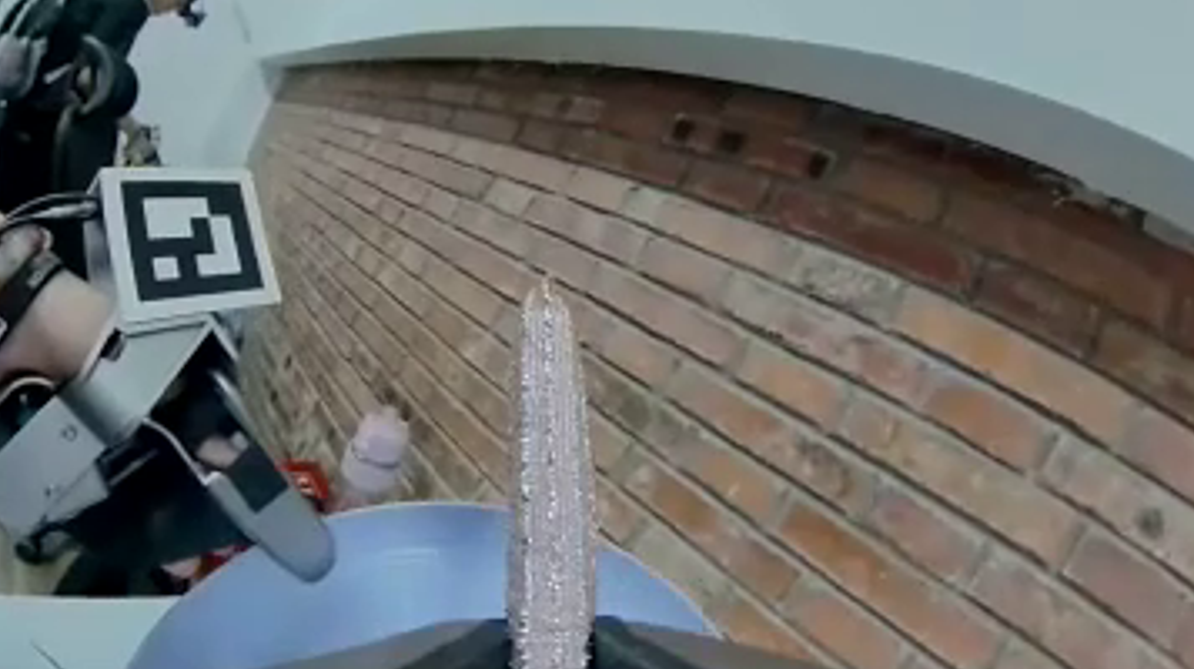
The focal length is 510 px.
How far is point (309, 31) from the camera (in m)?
1.446
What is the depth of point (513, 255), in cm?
78.3
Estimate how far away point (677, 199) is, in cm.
61.5
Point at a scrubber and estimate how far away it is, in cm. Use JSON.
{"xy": [546, 500], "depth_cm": 11.4}
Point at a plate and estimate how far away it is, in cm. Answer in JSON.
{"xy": [379, 597], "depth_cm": 23.4}
